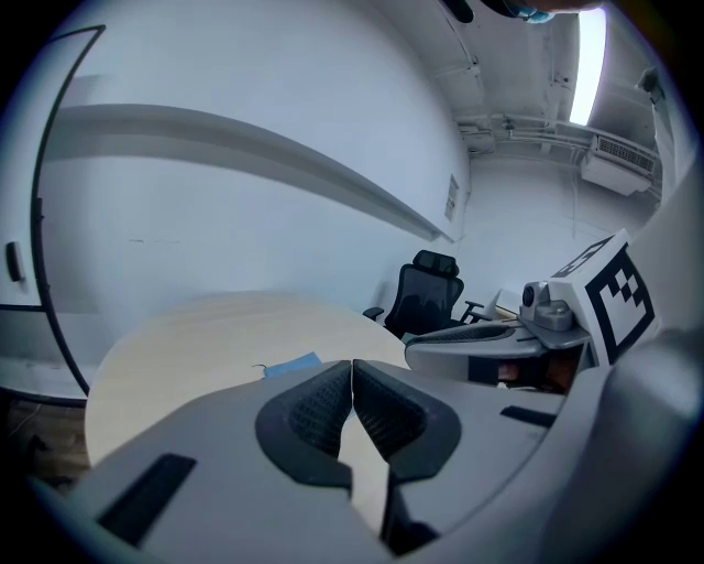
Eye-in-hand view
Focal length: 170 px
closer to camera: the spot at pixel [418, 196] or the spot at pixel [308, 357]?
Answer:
The spot at pixel [308, 357]
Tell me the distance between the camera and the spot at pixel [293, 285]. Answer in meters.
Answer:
Around 0.99 meters
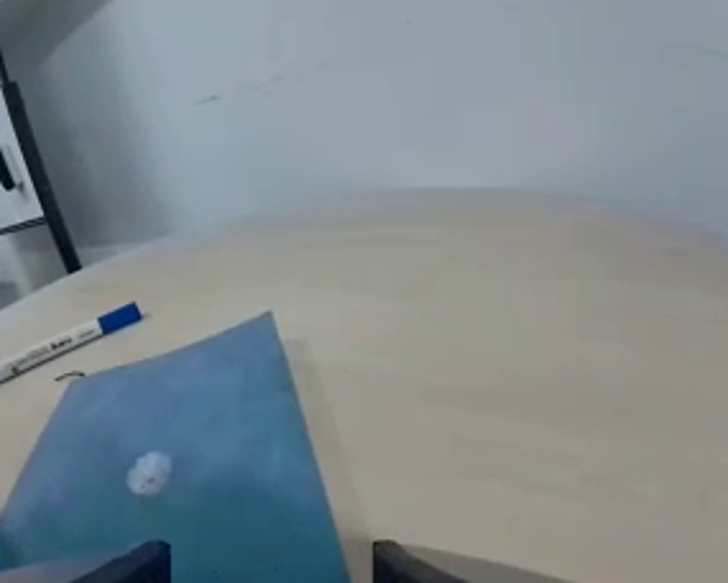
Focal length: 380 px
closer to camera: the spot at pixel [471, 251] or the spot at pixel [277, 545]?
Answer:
The spot at pixel [277, 545]
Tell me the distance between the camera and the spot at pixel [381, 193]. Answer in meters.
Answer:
Around 0.71 meters
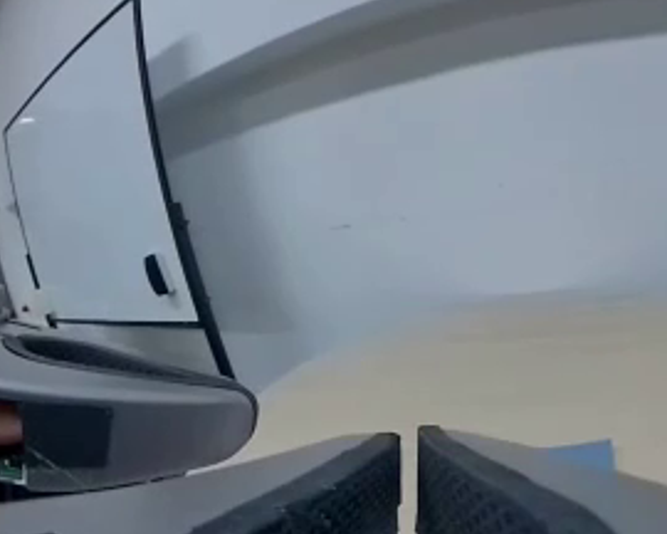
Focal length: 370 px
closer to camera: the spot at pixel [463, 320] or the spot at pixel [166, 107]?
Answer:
The spot at pixel [463, 320]
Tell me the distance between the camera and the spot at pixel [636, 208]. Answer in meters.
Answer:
Around 0.68 meters
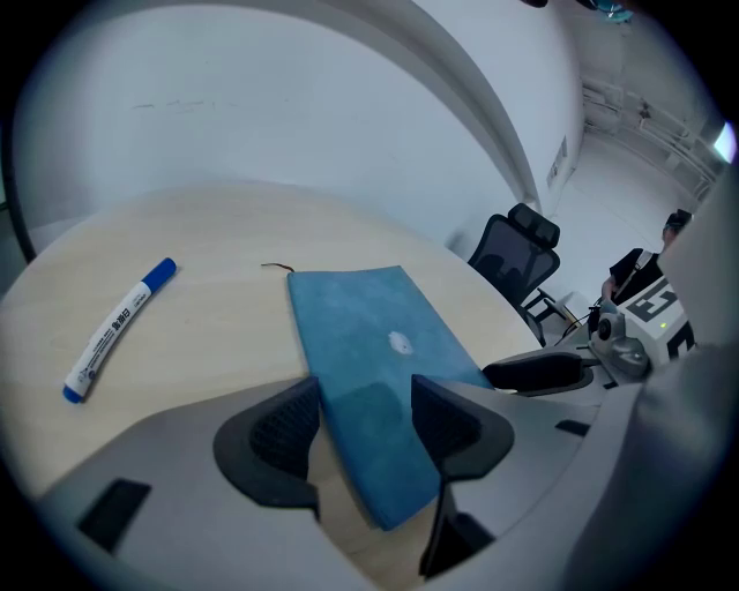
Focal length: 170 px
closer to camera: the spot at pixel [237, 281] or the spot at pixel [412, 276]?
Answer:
The spot at pixel [237, 281]
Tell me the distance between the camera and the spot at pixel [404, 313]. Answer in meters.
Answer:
Around 0.18 meters
